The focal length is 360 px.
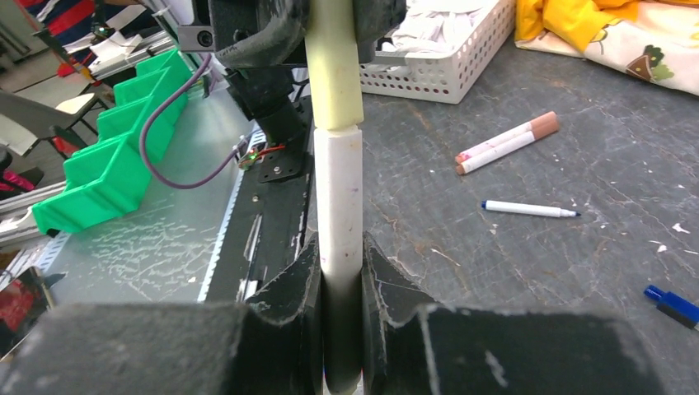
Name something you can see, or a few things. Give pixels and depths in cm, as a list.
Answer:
- slim blue-tipped pen (527, 208): 34.5 cm
- white pen barrel (340, 189): 9.3 cm
- cream pen cap (333, 77): 8.5 cm
- blue cap (670, 299): 25.3 cm

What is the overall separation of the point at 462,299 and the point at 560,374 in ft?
1.014

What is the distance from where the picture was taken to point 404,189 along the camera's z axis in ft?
1.394

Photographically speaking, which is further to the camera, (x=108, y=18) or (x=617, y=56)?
(x=108, y=18)

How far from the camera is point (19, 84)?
17.910ft

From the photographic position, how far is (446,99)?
1.600 ft

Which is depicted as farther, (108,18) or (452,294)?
(108,18)

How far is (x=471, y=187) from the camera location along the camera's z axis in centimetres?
39.2

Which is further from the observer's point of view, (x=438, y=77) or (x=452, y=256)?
(x=438, y=77)

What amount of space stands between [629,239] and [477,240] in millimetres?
122

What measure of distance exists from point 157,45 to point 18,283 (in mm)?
873

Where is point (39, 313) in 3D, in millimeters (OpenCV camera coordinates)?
(-432, 162, 496)

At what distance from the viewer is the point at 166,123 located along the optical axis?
732 mm

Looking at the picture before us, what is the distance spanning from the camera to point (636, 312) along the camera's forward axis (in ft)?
0.869

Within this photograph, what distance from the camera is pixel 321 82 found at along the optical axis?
0.283 ft

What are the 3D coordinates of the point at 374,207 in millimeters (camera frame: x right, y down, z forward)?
(32, 11, 422)

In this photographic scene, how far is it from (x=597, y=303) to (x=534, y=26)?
1.305ft

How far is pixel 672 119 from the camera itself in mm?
358
